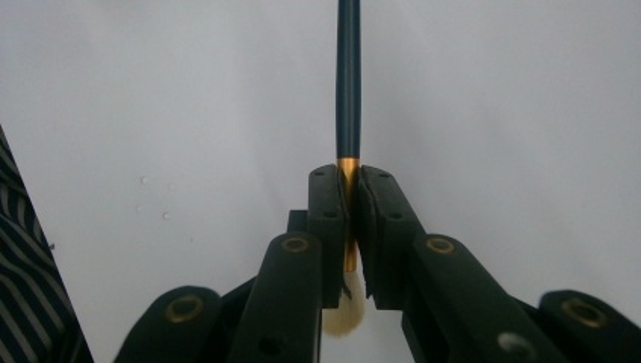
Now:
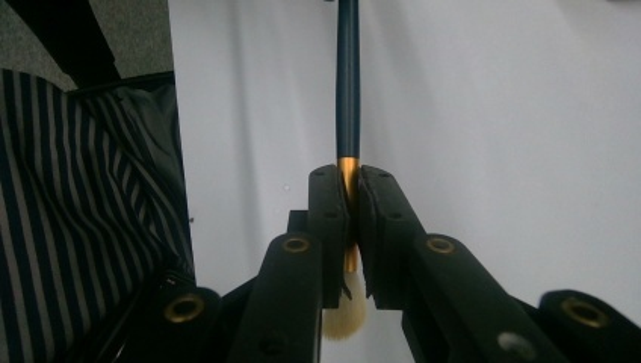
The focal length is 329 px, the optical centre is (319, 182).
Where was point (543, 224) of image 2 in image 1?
[428, 138]
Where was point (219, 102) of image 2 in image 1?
[44, 109]
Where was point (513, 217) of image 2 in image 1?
[393, 139]
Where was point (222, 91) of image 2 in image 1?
[44, 96]
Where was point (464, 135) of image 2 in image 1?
[324, 64]
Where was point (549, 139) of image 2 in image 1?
[421, 40]
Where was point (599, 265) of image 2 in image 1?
[494, 164]
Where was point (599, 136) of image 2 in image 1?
[476, 20]
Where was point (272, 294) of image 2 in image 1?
on the gripper
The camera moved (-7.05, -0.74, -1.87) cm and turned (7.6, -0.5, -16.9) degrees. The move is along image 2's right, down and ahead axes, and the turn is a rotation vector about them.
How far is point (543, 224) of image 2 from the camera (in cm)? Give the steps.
In image 1: (428, 138)
Lens distortion: small
Without the rotation = (428, 138) rotated by (-7.6, 0.5, 16.9) degrees = (433, 215)
Disparity in x = 433 - 543 = -110 px
Pixels from centre = 433 - 319 = 114 px
Depth = (focal length * move right - pixels from centre * move ahead) / disparity = (329 * (-7.05) - 114 * (-1.87)) / (-110) = (-2319.45 - (-213.18)) / (-110) = -2106.27 / (-110) = 19.1 cm
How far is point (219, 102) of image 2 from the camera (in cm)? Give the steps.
In image 1: (44, 109)
Lens distortion: small
Without the rotation = (44, 109) rotated by (-7.6, 0.5, 16.9) degrees = (84, 81)
Disparity in x = 84 - 219 = -135 px
Pixels from centre = 84 - 319 = -235 px
Depth = (focal length * move right - pixels from centre * move ahead) / disparity = (329 * (-7.05) - (-235) * (-1.87)) / (-135) = (-2319.45 - 439.45) / (-135) = -2758.9 / (-135) = 20.4 cm
